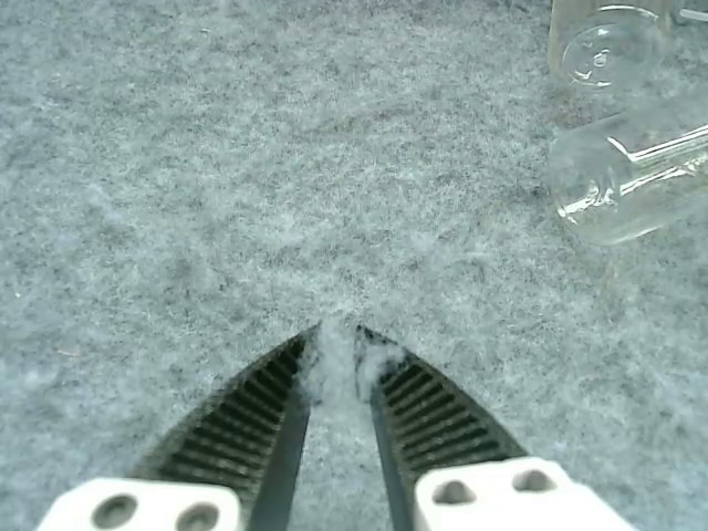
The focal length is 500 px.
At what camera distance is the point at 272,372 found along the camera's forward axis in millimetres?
113

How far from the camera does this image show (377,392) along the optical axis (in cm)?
10.8

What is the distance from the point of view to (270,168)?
0.185m

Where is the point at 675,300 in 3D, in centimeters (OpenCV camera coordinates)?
(11.8, 1.3, 18.3)

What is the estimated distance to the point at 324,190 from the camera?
18.4 cm

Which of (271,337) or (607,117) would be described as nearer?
(271,337)

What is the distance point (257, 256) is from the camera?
17.3cm

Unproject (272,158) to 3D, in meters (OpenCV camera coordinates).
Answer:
(-0.031, -0.040, 0.187)

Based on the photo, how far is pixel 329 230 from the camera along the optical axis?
0.587ft

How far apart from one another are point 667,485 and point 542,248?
0.087 meters

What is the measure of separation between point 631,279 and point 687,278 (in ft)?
0.075

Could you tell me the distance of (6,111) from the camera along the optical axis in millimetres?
183

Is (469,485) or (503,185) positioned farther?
(503,185)

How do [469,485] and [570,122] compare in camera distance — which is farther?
[570,122]

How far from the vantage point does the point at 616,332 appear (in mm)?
177

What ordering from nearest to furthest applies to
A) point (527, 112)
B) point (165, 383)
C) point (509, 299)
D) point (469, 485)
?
1. point (469, 485)
2. point (165, 383)
3. point (509, 299)
4. point (527, 112)

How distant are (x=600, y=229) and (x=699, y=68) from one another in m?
0.104

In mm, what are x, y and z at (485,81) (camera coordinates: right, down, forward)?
(55, -77, 209)

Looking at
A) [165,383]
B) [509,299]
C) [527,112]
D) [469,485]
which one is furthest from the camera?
[527,112]

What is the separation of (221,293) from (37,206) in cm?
7.1

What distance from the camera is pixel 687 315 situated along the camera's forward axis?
182 mm

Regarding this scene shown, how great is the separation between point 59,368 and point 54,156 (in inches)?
3.00

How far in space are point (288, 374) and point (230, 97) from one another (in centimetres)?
12.5
